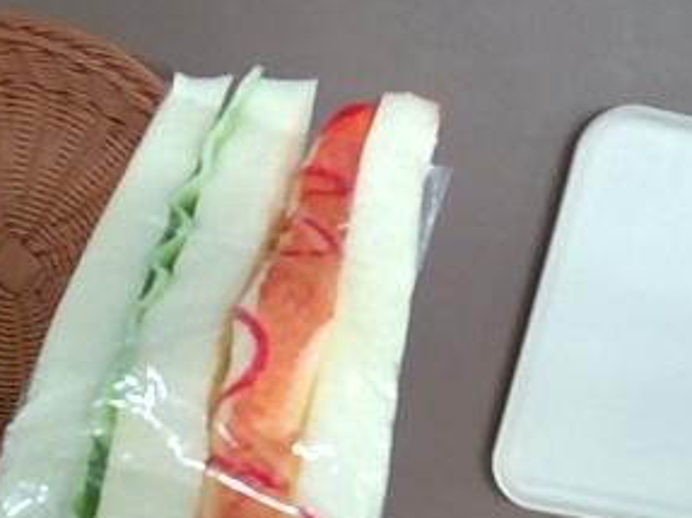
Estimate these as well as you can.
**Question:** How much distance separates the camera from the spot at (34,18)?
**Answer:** Close to 50.6 centimeters.

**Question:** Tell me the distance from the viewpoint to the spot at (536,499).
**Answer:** About 62.5 centimeters.

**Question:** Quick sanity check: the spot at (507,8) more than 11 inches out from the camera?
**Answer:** yes

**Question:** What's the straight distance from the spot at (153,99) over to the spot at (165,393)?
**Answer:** About 41.2 centimeters apart.

